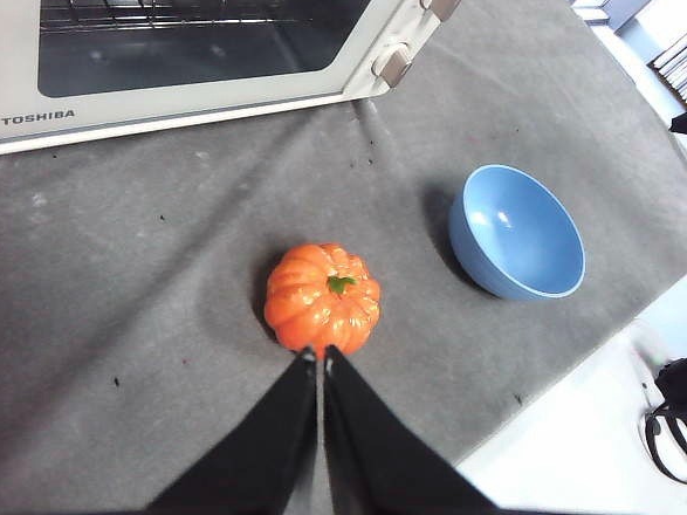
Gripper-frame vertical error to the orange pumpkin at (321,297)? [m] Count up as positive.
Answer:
-0.090
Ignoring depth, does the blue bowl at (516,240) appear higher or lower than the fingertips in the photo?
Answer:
Higher
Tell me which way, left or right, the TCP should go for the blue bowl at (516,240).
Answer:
right
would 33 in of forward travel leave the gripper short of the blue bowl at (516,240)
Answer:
No
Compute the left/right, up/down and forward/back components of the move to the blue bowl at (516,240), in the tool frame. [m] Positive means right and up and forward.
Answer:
[0.194, -0.119, 0.379]
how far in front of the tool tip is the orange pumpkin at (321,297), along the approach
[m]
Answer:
0.200
